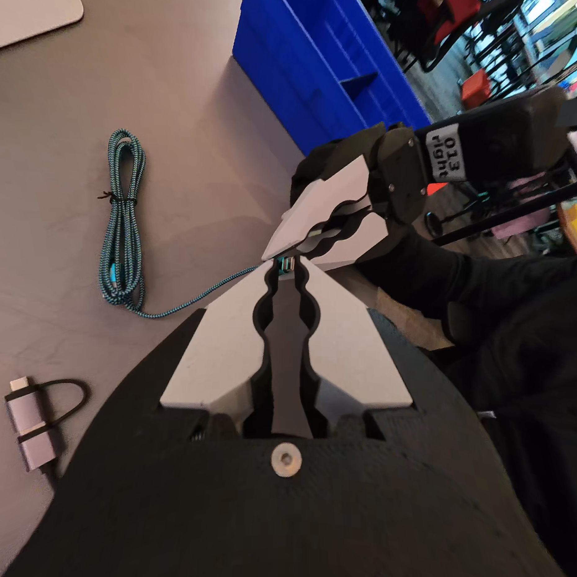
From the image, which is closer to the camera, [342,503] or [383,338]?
[342,503]

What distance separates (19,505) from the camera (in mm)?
154

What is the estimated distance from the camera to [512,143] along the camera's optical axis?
0.14 metres

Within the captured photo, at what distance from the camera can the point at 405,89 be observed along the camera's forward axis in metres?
0.42

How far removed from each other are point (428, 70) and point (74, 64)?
99.02 inches

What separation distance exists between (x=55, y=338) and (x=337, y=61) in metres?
0.57

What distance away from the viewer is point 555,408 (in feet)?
0.84

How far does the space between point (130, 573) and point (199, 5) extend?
541mm

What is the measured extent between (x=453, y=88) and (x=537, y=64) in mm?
889

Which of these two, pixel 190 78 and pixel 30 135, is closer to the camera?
pixel 30 135

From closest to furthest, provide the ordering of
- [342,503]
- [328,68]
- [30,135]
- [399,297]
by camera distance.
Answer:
[342,503], [30,135], [328,68], [399,297]

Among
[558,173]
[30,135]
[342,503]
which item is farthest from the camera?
[558,173]

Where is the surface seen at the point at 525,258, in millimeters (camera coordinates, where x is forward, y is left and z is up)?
(385, -364, 46)

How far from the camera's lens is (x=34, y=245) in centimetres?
18.8

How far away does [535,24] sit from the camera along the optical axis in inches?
142.35

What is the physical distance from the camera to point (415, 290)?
1.355ft

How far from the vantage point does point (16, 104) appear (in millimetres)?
204

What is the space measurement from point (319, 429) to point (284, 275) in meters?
0.20

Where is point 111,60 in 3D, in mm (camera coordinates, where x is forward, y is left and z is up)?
(257, 183, 236)

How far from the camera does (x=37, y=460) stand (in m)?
0.16

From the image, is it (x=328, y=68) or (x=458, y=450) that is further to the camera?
(x=328, y=68)

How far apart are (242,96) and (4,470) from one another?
43.8 centimetres

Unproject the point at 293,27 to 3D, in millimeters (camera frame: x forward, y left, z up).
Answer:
(279, -5, 294)
